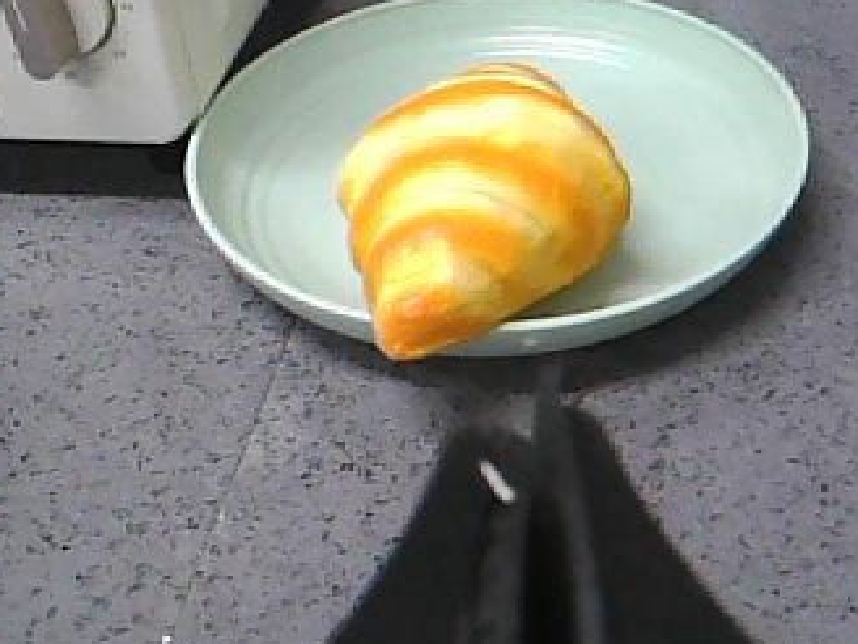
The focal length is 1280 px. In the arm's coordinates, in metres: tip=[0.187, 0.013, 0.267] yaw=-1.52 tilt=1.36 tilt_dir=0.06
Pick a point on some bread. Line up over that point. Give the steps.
Bread: pixel (477, 208)
Where the gripper would land: below the image
Gap right in the image ≈ -0.018 m
Gap up in the image ≈ 0.187 m
Image right, in the arm's axes = (cos(yaw), sin(yaw)) = (cos(-1.52), sin(-1.52)) = (0.051, -0.999)
Image up, in the arm's axes = (-sin(yaw), cos(yaw)) = (0.999, 0.051)
Move = gap right · image right + gap up · image up = -0.018 · (0.051, -0.999) + 0.187 · (0.999, 0.051) = (0.186, 0.028) m
New position = tip + move = (0.187, 0.013) + (0.186, 0.028) = (0.373, 0.041) m
Length of the move = √(0.186² + 0.028²) = 0.188 m
Already lined up (within 0.02 m)? 0.188 ≥ 0.02, so no
